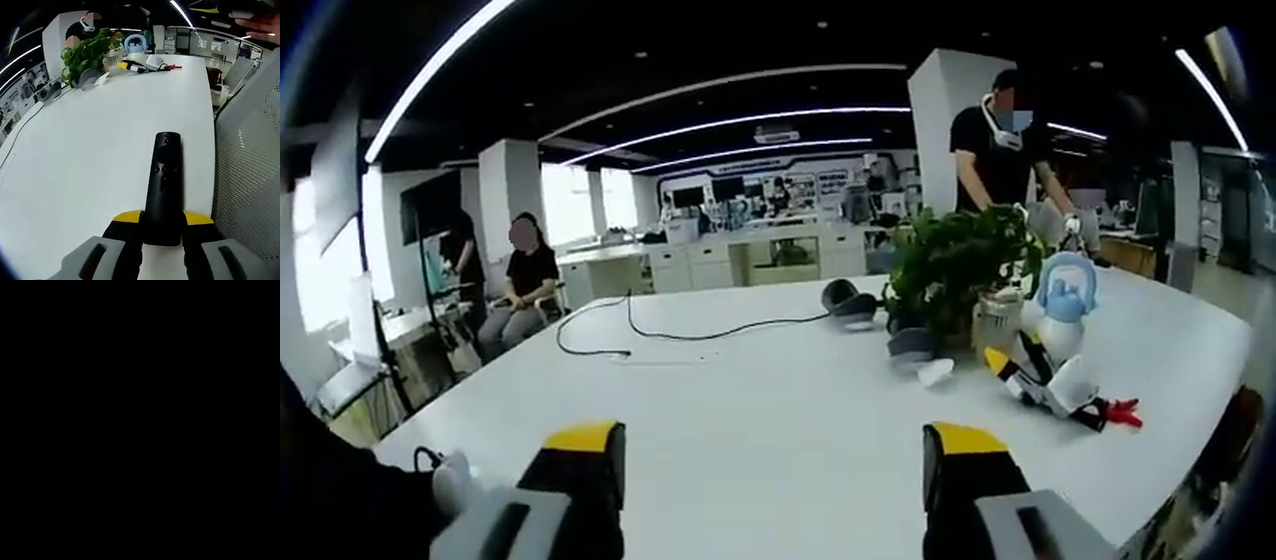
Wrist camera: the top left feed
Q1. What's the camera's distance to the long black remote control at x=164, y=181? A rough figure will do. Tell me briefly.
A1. It's about 117 mm away.

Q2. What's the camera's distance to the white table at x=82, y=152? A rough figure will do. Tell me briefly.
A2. It's about 204 mm away.

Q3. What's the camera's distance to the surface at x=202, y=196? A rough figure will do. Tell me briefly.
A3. It's about 119 mm away.

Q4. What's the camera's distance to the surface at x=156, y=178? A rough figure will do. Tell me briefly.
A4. It's about 122 mm away.

